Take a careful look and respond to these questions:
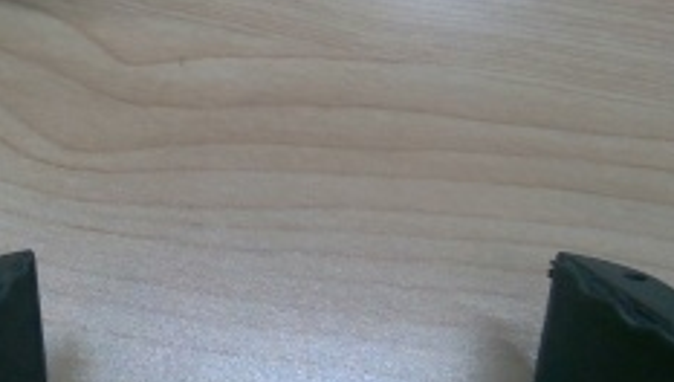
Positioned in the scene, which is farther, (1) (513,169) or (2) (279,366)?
(1) (513,169)

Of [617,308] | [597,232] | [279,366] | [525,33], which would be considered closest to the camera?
[617,308]

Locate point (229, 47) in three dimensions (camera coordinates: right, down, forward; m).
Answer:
(-0.024, -0.032, 0.143)

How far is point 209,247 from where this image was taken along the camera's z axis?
0.377 feet

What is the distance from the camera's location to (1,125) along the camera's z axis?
12.3 centimetres

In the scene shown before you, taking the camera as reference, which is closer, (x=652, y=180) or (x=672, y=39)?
(x=652, y=180)

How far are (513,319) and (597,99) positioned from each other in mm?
58

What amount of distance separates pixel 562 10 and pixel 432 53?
36mm

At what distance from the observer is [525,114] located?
0.143 meters

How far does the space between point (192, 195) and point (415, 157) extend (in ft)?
0.150

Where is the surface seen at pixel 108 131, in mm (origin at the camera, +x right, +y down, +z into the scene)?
(-47, -12, 126)

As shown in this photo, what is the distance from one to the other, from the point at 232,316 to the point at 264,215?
2.2cm

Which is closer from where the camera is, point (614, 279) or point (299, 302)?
point (614, 279)

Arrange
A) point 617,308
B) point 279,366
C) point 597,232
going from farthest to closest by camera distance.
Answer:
1. point 597,232
2. point 279,366
3. point 617,308

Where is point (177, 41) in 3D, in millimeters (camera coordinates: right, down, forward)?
(-36, -34, 142)

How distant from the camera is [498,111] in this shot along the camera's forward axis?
14.2 cm

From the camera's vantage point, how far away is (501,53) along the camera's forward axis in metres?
0.152

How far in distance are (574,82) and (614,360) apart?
0.279ft

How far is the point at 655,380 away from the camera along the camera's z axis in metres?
0.074

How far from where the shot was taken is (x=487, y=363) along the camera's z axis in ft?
0.363

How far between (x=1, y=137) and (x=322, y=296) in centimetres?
7.3

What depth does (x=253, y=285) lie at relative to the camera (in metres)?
0.112

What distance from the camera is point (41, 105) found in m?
0.127
